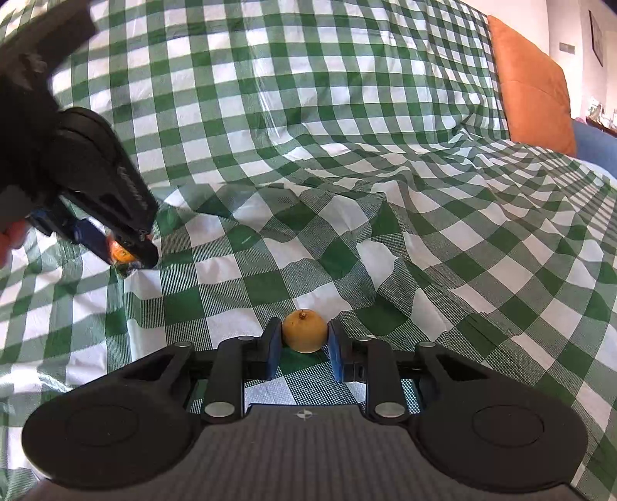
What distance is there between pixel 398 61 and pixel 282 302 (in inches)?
19.35

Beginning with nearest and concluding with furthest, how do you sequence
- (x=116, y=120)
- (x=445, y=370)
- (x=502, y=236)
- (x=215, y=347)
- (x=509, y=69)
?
(x=445, y=370)
(x=215, y=347)
(x=502, y=236)
(x=116, y=120)
(x=509, y=69)

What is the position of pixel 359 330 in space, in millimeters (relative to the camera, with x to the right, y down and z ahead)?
(30, 41, 161)

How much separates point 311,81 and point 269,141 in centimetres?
12.5

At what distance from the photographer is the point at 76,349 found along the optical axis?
14.0 centimetres

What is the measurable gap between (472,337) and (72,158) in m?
0.215

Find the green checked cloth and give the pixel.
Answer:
[346, 173]

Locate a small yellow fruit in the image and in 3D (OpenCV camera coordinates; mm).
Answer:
(304, 332), at (-1, 32, 122)

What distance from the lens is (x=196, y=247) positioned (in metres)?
0.229

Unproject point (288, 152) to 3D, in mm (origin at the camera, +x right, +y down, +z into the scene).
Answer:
(-24, -141, 363)

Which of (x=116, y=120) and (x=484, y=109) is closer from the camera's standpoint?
(x=116, y=120)

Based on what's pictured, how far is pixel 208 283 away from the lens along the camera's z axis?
0.644ft

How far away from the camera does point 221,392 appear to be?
0.064 m

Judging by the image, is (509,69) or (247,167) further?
(509,69)

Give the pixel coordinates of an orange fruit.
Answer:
(122, 254)

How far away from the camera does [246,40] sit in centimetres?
33.4

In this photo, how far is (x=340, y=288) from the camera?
0.193 m

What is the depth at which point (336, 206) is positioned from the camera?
22.1 cm

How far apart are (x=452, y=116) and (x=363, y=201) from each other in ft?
1.491

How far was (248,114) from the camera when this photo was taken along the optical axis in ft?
1.186
